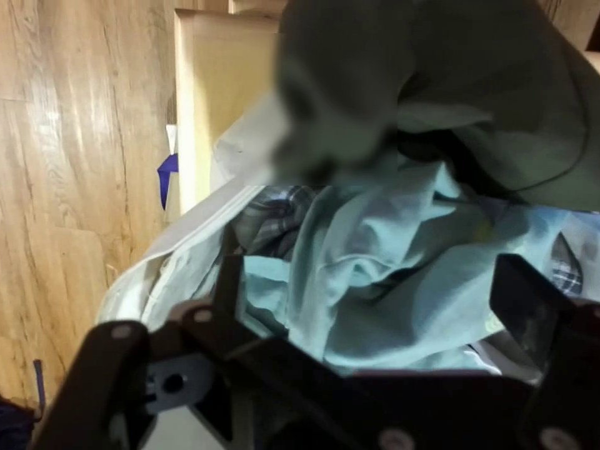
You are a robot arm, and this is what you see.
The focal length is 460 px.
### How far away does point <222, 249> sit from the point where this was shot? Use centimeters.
35.4 cm

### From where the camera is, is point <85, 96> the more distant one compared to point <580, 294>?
yes

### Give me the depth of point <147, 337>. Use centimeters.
10.7 cm

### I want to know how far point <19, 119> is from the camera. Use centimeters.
106.2 cm

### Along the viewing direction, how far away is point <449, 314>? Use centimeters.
20.2 cm

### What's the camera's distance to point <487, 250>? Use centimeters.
20.8 cm

